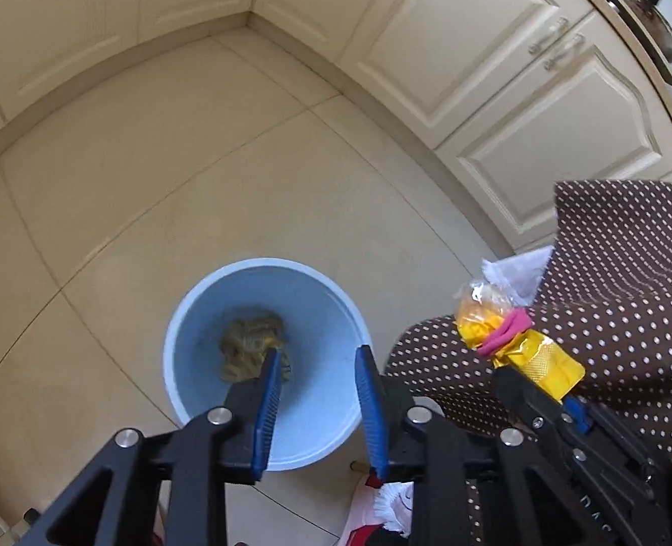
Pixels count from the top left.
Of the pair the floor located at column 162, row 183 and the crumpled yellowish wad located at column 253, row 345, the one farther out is the floor.
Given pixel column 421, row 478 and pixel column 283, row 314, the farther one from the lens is pixel column 283, row 314.
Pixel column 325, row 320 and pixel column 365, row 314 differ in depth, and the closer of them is pixel column 325, row 320.
